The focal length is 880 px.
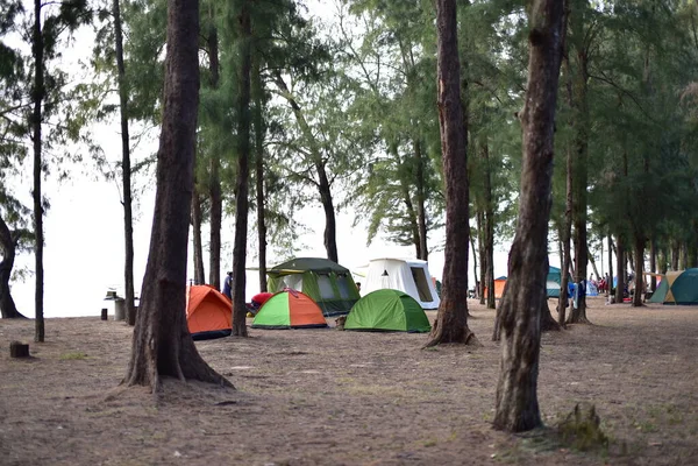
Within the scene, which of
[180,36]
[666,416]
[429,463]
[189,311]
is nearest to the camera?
[429,463]

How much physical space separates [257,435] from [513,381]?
7.05 ft

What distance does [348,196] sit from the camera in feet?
112

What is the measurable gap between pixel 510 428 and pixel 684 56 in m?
19.7

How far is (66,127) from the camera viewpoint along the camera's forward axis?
17875 mm

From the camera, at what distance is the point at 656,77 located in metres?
27.4

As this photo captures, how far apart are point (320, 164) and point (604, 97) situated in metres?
11.6

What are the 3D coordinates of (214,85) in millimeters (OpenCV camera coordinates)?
(-2875, -3149, 18734)

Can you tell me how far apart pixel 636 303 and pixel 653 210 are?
5.51 meters

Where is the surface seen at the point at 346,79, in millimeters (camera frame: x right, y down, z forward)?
(-98, -5144, 29438)

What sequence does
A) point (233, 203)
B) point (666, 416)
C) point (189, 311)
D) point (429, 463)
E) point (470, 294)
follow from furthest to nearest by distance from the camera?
1. point (470, 294)
2. point (233, 203)
3. point (189, 311)
4. point (666, 416)
5. point (429, 463)

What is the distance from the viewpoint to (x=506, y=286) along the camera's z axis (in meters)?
6.94

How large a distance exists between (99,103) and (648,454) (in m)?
16.2

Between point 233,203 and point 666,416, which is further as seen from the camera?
point 233,203

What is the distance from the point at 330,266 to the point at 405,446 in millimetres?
23017

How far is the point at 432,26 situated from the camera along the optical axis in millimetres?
20656

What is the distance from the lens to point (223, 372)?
11930 millimetres

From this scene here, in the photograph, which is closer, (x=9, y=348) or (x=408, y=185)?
(x=9, y=348)

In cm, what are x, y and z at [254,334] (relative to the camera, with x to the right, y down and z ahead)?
(-209, 224, 1927)

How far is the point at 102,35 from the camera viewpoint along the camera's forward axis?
1966cm

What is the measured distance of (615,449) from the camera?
252 inches

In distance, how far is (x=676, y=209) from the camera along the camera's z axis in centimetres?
3234
